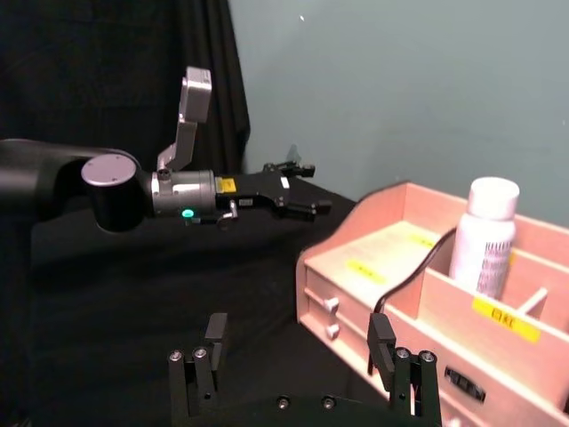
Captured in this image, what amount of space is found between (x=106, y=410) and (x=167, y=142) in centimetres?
79.8

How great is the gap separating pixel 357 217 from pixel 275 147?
606 millimetres

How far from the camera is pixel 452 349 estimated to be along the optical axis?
0.258 meters

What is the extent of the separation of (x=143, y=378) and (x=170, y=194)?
201 mm

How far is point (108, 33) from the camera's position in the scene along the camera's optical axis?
0.835 meters

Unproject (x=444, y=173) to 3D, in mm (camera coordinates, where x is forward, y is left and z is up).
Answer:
(580, -269, 66)

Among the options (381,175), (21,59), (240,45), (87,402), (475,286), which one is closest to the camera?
(475,286)

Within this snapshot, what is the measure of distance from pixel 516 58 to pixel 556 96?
0.072 m

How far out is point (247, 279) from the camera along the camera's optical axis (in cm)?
50.5

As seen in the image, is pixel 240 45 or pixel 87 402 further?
pixel 240 45

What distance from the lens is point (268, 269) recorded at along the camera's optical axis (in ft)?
1.732

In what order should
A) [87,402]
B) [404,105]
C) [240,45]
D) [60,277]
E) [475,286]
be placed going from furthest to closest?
[240,45] > [404,105] > [60,277] > [87,402] > [475,286]

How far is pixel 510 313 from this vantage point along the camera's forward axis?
0.889ft

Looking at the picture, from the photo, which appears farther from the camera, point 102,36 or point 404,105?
point 102,36

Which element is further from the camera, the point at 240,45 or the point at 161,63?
the point at 240,45

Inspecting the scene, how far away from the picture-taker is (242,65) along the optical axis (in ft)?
3.331

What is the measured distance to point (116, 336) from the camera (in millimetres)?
408

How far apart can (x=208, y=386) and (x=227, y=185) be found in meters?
0.337

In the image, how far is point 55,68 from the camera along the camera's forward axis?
2.585 ft

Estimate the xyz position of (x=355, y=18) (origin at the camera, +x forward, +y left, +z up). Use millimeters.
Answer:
(645, -135, 363)

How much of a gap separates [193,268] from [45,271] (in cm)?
23.2

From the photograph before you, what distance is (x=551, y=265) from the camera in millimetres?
294

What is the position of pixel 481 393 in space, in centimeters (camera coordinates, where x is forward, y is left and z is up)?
(24.5, -14.1, -12.7)
